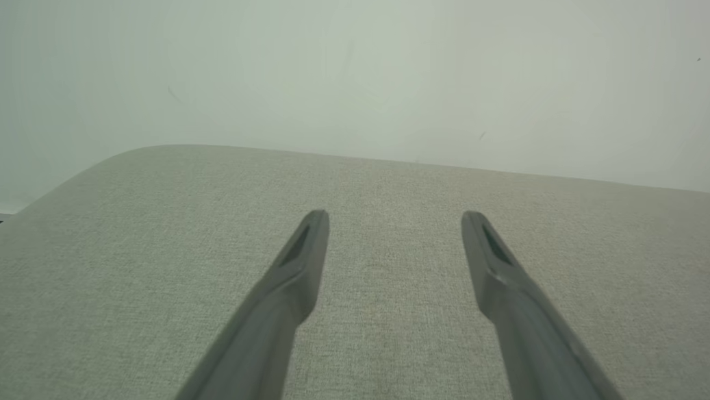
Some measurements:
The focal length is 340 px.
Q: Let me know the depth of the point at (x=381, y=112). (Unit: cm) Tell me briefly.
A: The point at (x=381, y=112) is at a depth of 63 centimetres.
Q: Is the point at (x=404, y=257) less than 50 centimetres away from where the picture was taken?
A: yes
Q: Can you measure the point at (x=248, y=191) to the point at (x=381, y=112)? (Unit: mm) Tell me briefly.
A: The distance from the point at (x=248, y=191) to the point at (x=381, y=112) is 351 millimetres.
